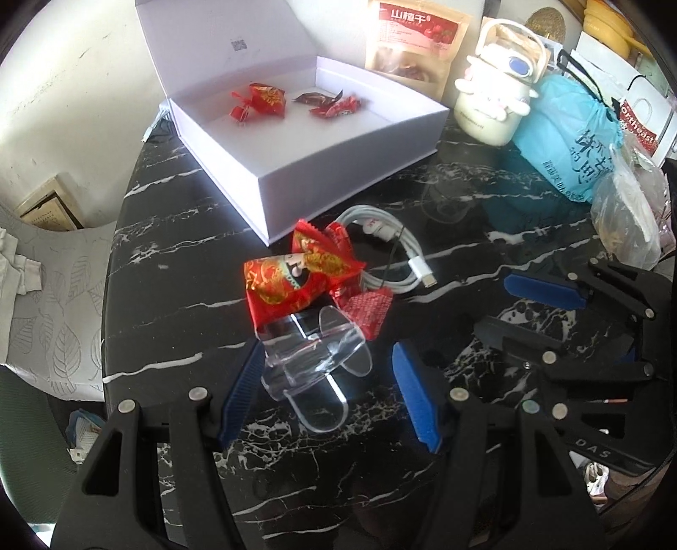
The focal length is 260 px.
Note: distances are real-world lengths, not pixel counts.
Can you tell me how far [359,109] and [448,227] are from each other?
0.207m

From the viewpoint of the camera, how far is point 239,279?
0.167 m

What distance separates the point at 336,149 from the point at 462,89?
23.6cm

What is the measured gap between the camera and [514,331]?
103 mm

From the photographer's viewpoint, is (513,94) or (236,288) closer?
(236,288)

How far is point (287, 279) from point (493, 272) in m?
0.165

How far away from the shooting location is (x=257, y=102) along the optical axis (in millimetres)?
248

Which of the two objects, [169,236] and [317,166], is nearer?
[317,166]

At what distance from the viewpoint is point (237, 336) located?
0.485 ft

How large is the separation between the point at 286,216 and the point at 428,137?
17.3 cm

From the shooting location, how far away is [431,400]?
7.4cm

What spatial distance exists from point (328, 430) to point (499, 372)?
0.400 ft

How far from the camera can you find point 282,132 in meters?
0.253

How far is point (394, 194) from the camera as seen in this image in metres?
0.217

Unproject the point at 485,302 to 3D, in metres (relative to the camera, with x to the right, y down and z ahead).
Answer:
(0.117, 0.023, 0.169)

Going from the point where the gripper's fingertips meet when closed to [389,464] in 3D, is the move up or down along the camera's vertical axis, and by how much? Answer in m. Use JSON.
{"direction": "down", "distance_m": 0.074}

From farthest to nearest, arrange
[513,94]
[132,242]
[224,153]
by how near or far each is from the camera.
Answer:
[513,94] → [132,242] → [224,153]

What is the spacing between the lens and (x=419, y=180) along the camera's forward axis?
0.231 meters

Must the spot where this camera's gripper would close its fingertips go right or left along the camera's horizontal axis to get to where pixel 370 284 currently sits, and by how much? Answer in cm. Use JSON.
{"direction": "right", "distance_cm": 2.6}

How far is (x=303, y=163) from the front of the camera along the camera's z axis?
14.6 cm

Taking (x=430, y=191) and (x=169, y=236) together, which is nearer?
(x=169, y=236)

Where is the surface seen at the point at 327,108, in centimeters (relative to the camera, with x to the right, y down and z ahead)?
(-0.3, -20.0, 27.3)

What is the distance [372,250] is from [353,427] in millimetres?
119

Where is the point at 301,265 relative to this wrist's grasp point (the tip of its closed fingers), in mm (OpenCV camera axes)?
(-14, -38, 2)

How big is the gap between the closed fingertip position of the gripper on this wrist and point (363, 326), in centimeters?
2.6

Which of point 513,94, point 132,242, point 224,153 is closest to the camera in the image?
point 224,153

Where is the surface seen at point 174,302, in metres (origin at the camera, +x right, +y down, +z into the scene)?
(-0.107, 0.021, 0.155)
